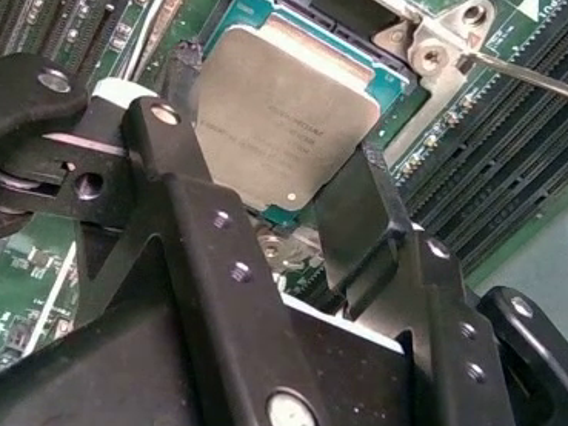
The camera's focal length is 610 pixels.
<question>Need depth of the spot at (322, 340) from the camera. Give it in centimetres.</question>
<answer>8.7 centimetres</answer>
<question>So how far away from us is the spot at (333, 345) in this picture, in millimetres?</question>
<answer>88 millimetres</answer>
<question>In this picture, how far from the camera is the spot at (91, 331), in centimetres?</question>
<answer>6.8 centimetres</answer>
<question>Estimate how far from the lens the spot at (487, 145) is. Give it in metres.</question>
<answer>0.166 metres</answer>
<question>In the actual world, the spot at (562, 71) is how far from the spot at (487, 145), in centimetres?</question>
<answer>2.5 centimetres</answer>
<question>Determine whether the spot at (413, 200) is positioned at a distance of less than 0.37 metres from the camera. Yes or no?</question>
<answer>Yes</answer>
